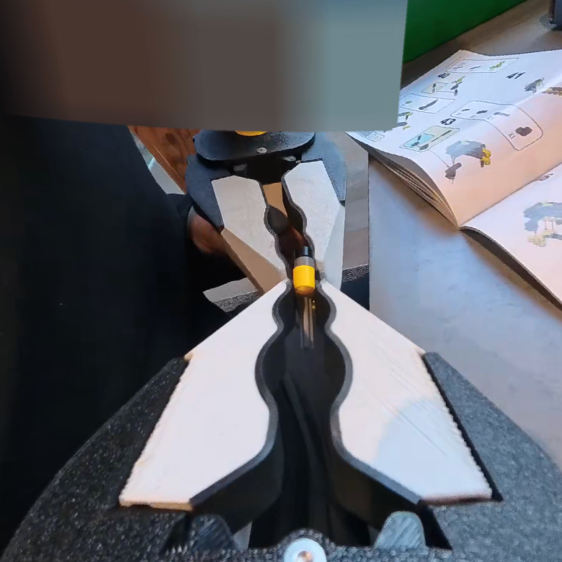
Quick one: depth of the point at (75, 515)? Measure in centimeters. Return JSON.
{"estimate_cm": 5.9}

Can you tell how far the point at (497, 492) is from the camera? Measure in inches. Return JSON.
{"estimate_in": 2.3}

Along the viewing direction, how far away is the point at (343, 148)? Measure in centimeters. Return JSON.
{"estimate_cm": 44.8}

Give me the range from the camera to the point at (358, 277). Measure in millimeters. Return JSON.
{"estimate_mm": 279}

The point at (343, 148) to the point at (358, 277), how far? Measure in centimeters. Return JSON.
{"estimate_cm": 22.5}

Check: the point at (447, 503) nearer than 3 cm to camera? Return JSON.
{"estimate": false}

